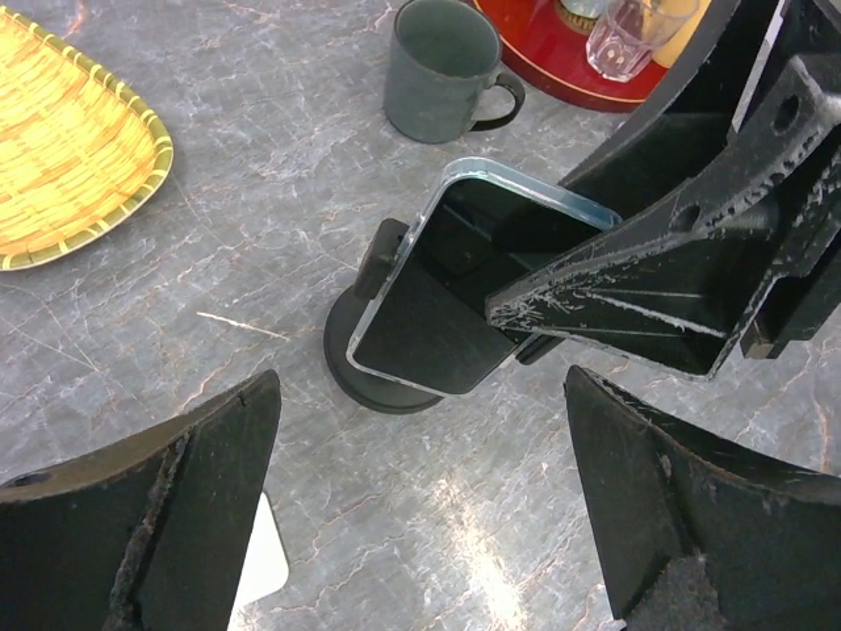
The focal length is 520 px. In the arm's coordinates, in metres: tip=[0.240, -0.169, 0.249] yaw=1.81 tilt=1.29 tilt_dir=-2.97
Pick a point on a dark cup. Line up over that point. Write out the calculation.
Dark cup: pixel (444, 45)
Spot straight below the gripper: (351, 473)
Offset right in the picture: about 0.056 m
Offset up in the picture: about 0.365 m
Picture right, in the arm's axes = (cos(yaw), sin(yaw)) = (cos(1.81), sin(1.81)) = (-0.237, 0.972)
Picture up, in the arm's axes = (-sin(yaw), cos(yaw)) = (-0.972, -0.237)
Move = offset right * picture right + offset up * picture up = 0.056 * (-0.237, 0.972) + 0.365 * (-0.972, -0.237) = (-0.368, -0.032) m
Goal = tip + move = (0.240, -0.169) + (-0.368, -0.032) = (-0.128, -0.201) m
Distance to move = sqrt((-0.368)^2 + (-0.032)^2) = 0.369 m
Already lined up (within 0.02 m)? 0.369 >= 0.02, so no
